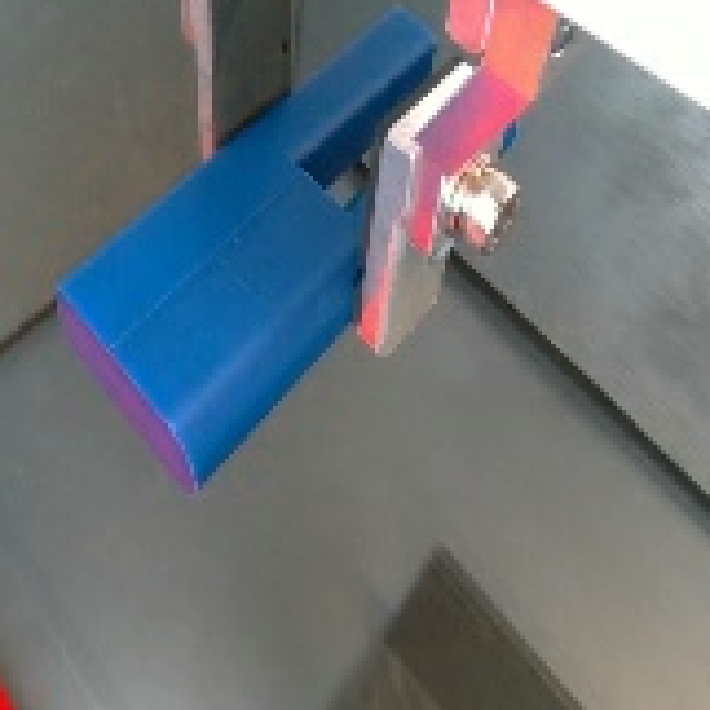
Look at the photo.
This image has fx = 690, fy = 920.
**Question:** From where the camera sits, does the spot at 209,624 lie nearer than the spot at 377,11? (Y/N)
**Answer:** Y

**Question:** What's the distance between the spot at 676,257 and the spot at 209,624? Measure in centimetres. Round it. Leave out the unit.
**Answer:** 25

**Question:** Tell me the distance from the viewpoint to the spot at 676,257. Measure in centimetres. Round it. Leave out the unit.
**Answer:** 35

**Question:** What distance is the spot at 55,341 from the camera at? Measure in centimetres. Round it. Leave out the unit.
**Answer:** 34

